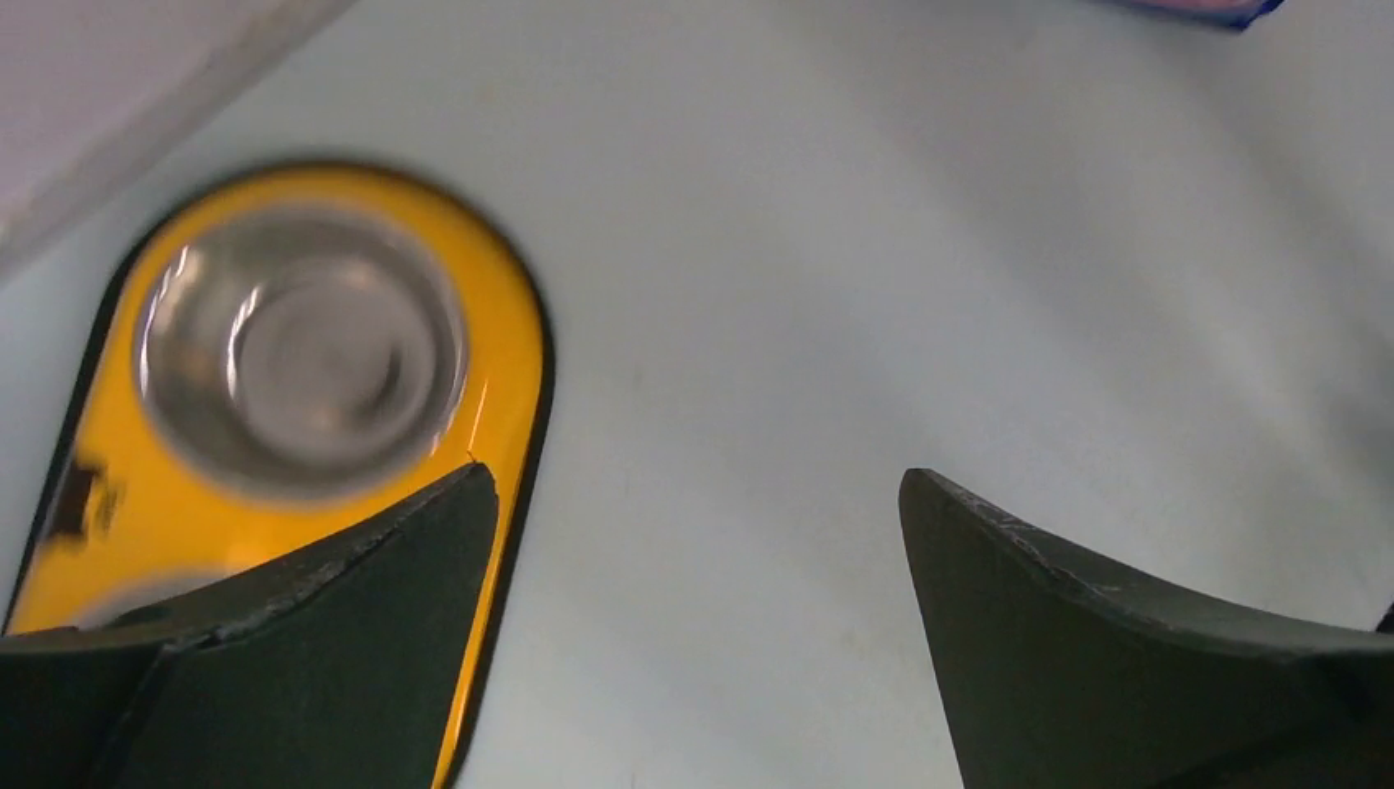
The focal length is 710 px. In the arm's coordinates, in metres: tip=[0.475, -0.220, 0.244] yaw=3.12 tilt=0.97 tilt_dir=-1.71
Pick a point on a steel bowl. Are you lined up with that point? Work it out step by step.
Steel bowl: at (303, 362)
Spot straight below the gripper: (627, 462)
Error right in the picture ≈ -0.161 m
Error up in the picture ≈ 0.051 m
Picture right, in the arm's axes = (cos(yaw), sin(yaw)) = (cos(3.12), sin(3.12)) = (-1.000, 0.022)
Picture up, in the arm's axes = (-sin(yaw), cos(yaw)) = (-0.022, -1.000)
Move = error right · picture right + error up · picture up = -0.161 · (-1.000, 0.022) + 0.051 · (-0.022, -1.000) = (0.160, -0.055) m
Target = tip + move = (0.475, -0.220) + (0.160, -0.055) = (0.635, -0.275) m
Distance to move = √(0.160² + (-0.055)²) = 0.169 m
Lined up (within 0.02 m)? 0.169 ≥ 0.02, so no
